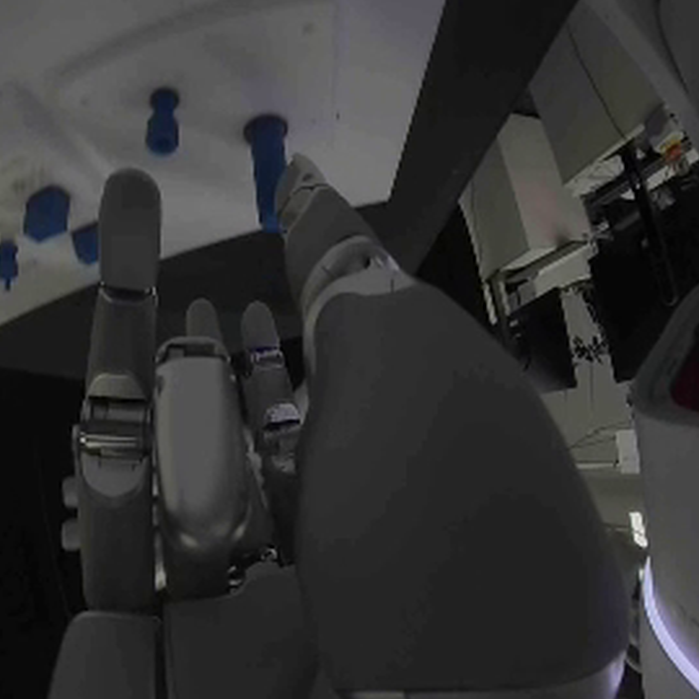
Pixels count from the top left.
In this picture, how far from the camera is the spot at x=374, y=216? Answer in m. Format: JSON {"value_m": 0.295}
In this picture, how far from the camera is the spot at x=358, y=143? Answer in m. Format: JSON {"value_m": 0.195}
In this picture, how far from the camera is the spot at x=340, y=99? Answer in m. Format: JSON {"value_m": 0.157}
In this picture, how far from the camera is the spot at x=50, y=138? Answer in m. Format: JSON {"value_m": 0.106}
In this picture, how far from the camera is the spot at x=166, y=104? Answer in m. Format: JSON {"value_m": 0.114}
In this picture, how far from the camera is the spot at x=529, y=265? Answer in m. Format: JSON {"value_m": 1.538}
